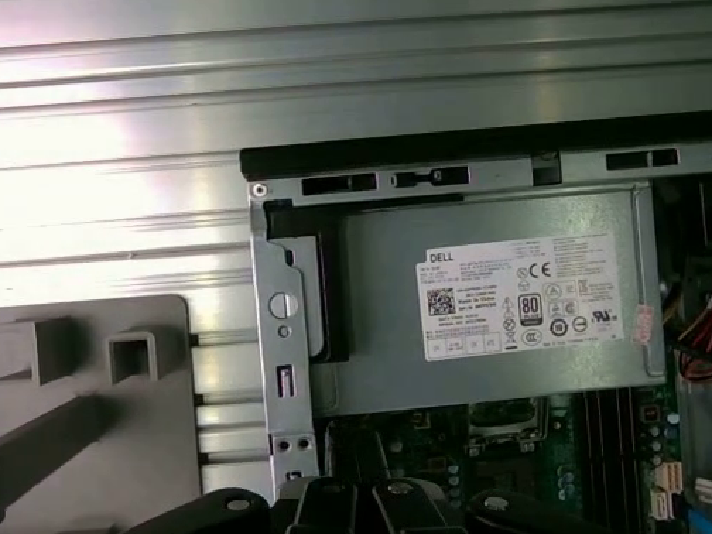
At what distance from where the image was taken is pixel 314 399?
8.26 inches

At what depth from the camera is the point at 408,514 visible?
10.7 cm

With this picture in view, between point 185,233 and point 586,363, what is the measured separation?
256 millimetres

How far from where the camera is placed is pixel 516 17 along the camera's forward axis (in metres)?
0.376

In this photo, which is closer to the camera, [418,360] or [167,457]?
[418,360]

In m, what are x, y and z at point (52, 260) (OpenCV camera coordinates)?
(-0.202, -0.004, 0.361)

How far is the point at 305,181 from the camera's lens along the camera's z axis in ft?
0.664

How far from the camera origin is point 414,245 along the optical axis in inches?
8.44

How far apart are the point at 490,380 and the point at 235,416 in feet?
0.678

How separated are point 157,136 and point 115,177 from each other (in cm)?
3.9

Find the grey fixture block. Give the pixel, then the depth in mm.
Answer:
[156,489], 358 mm

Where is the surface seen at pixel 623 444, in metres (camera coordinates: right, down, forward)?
(0.171, 0.113, 0.362)

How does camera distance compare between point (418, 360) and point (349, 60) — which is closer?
point (418, 360)

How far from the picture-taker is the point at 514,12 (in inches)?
14.78

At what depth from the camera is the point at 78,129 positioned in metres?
0.361

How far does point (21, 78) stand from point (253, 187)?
26.1cm

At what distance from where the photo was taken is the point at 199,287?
366 millimetres
